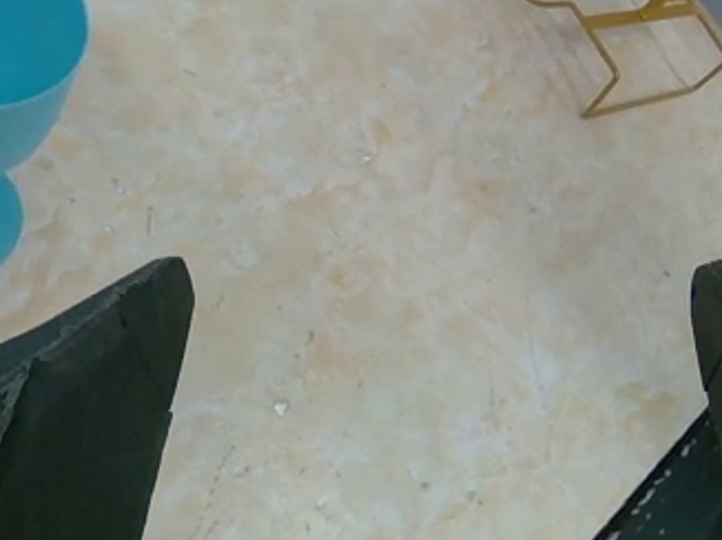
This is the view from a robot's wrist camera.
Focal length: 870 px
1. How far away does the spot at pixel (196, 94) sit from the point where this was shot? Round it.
Roughly 52 cm.
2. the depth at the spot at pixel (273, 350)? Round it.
Roughly 47 cm.
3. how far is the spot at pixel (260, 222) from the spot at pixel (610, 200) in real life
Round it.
Roughly 27 cm.
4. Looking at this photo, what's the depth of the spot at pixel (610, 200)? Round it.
Roughly 63 cm.
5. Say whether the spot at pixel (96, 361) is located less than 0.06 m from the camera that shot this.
No.
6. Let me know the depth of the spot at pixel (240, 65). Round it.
Roughly 54 cm.
